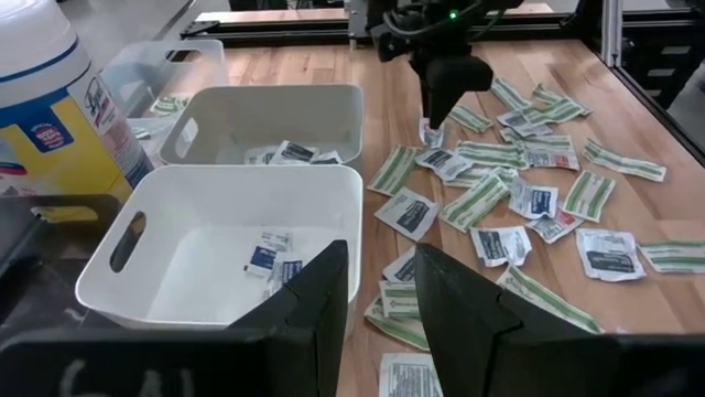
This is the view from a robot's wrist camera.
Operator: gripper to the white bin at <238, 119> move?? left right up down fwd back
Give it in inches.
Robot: 6.1 inches left, 0.0 inches up, 13.9 inches forward
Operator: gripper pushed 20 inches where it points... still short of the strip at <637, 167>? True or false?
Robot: false
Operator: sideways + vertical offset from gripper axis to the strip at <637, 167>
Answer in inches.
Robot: 12.4 inches right, 1.8 inches down
